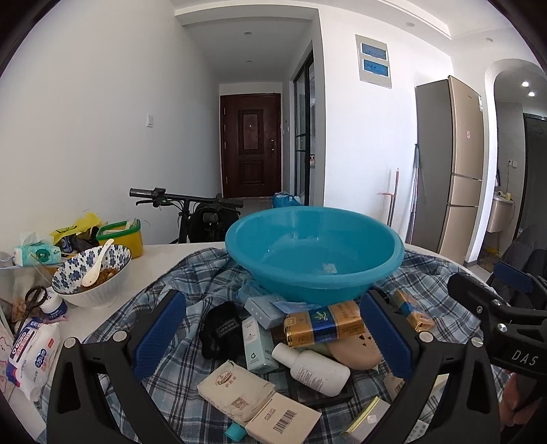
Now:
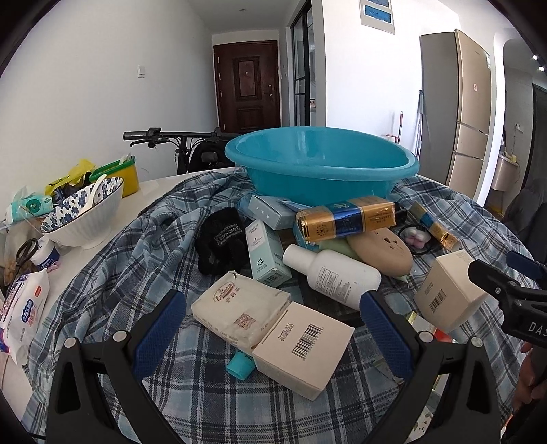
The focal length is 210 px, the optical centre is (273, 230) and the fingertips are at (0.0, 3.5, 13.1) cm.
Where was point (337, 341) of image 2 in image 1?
[307, 422]
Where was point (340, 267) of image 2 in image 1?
[316, 367]
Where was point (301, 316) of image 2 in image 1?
[281, 403]
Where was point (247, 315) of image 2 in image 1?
[241, 399]
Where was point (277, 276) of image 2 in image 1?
[266, 367]
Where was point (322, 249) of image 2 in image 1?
[304, 349]
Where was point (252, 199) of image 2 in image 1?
[248, 299]
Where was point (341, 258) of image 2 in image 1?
[318, 358]
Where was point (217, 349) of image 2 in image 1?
[217, 418]
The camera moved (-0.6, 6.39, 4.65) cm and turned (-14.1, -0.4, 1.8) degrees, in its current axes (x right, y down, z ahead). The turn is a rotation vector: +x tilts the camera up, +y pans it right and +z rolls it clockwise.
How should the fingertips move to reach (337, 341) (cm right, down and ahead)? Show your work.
Same point in image 1: (307, 422)
Lens distortion: too large to triangulate
Depth by eye ≈ 12.1 cm
Right of the camera ≈ 4.3 cm
Down from the camera ≈ 7.4 cm
From the fingertips = (right, down, depth) − fingertips = (4.3, 7.4, 12.1) − (0.0, 3.5, 13.1) = (4.3, 3.9, -1.0) cm
Is that point where the fingertips would close? no
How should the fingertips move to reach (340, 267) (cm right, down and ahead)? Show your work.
Same point in image 1: (316, 367)
Lens distortion: too large to triangulate
Depth by eye ≈ 16.9 cm
Right of the camera ≈ 5.7 cm
Down from the camera ≈ 3.2 cm
From the fingertips = (right, down, depth) − fingertips = (5.7, 3.2, 16.9) − (0.0, 3.5, 13.1) = (5.7, -0.3, 3.8) cm
Is that point where the fingertips would close? no
